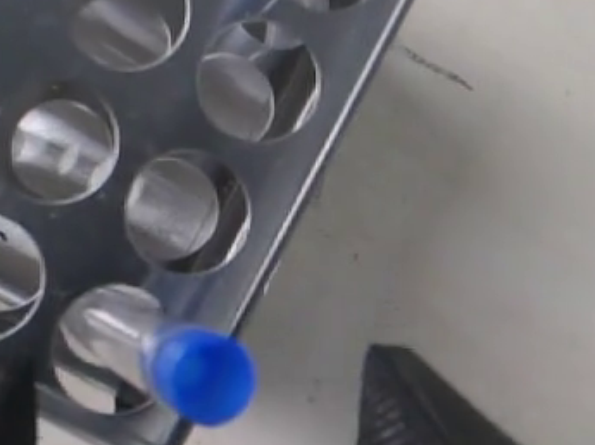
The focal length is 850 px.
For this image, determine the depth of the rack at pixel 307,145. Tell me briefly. Looks like 5.8 inches.
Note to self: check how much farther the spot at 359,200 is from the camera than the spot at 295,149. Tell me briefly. About 3.8 inches further away.
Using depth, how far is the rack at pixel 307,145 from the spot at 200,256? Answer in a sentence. My estimate is 1.1 inches.
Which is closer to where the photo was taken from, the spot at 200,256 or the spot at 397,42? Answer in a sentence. The spot at 200,256 is closer to the camera.
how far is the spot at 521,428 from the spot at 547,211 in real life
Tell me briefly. approx 2.4 inches
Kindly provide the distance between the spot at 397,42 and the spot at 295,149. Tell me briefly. Estimated: 4.3 inches.
